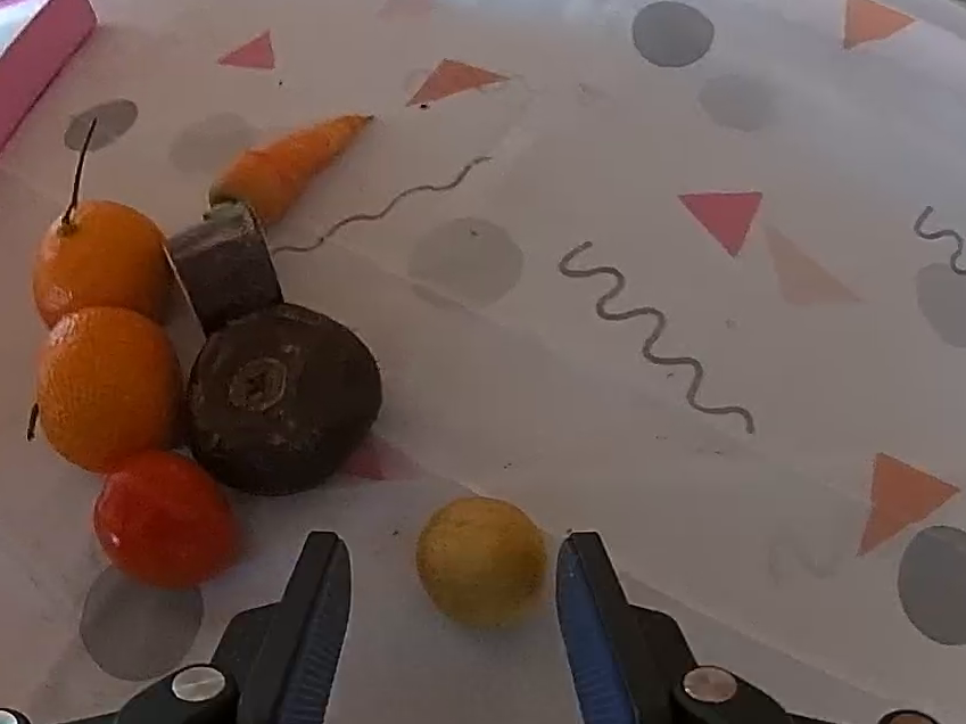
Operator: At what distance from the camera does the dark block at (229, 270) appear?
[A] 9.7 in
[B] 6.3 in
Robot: B
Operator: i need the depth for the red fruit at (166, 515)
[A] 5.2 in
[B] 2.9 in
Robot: A
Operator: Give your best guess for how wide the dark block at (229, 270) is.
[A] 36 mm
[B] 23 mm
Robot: B
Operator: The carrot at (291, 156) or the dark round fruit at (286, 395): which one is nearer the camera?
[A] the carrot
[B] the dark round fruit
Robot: B
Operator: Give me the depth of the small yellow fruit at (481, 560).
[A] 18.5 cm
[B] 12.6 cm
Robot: B
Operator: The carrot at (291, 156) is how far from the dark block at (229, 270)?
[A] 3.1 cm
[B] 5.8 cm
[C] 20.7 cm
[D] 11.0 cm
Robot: B
